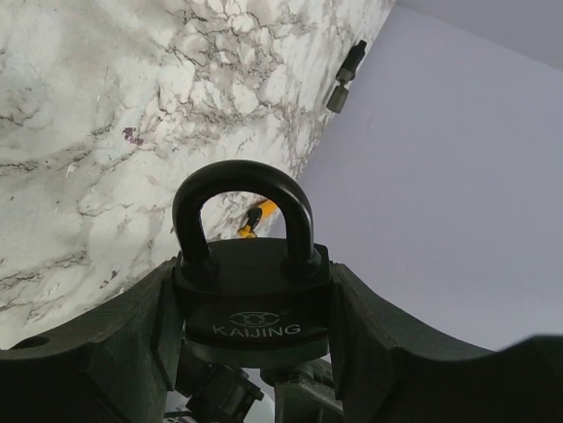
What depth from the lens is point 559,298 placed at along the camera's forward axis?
0.740 m

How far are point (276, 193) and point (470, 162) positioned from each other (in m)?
0.795

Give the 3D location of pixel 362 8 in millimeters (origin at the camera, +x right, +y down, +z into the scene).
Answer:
(129, -323, 612)

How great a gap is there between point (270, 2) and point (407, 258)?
1.994 ft

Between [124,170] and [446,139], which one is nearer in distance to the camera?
[124,170]

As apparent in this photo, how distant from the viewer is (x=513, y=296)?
757mm

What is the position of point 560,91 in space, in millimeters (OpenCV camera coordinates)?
(556, -238, 768)

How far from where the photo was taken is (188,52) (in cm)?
26.7

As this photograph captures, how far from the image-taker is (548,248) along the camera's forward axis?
0.750m

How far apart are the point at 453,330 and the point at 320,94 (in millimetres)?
538

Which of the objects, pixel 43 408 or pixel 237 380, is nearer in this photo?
pixel 43 408

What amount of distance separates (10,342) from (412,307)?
28.31 inches

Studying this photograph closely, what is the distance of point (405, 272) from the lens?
80.0 cm

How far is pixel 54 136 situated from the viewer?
199 millimetres

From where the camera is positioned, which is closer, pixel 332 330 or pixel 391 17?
pixel 332 330

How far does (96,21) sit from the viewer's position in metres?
0.188

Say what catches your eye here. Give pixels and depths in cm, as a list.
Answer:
- black metal padlock [250, 299]: 11.8 cm

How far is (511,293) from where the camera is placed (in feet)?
2.486
